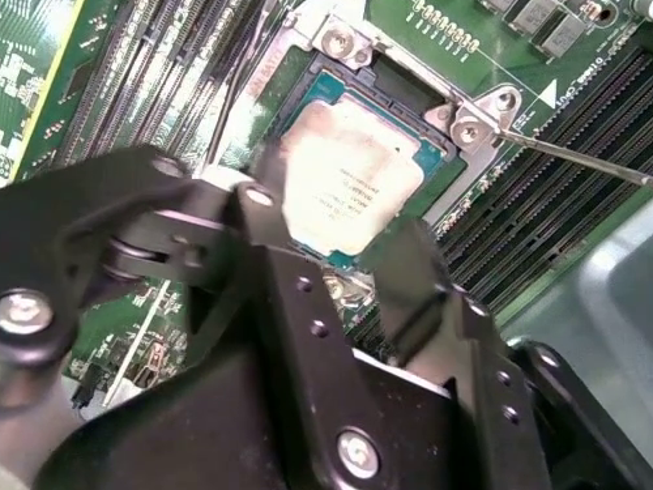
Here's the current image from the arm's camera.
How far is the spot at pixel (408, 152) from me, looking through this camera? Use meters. 0.157 meters
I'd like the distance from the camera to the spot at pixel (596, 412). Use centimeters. 10.8 centimeters
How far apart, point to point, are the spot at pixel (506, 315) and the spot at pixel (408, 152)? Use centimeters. 8.2 centimeters
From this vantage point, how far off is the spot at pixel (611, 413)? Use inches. 6.0 inches
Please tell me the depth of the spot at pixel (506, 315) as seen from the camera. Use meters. 0.199 meters
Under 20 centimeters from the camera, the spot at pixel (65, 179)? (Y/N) Y
